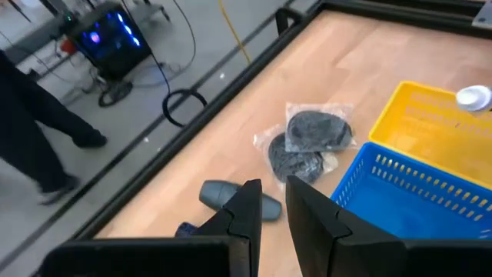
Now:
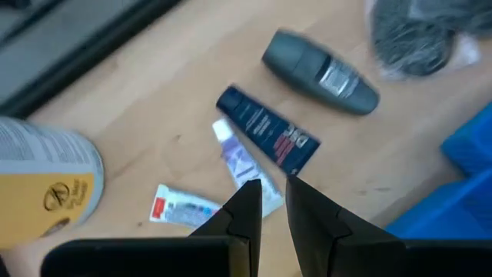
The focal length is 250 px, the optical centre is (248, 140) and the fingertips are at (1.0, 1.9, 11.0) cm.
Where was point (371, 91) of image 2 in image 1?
[276, 202]
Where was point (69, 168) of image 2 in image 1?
out of view
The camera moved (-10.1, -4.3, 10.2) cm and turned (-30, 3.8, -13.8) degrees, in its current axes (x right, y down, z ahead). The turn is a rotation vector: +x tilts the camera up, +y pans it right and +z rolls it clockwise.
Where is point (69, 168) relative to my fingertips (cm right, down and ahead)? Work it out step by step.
Same point in image 1: out of view, so can't triangulate
Depth by eye ≈ 21.6 cm
Right of the camera ≈ -15.7 cm
Down from the camera ≈ 2.4 cm
From the fingertips = (right, down, depth) - fingertips = (-15.7, 2.4, 21.6) - (1.0, 1.9, 11.0) = (-16.7, 0.5, 10.6) cm
Between the fingers? no
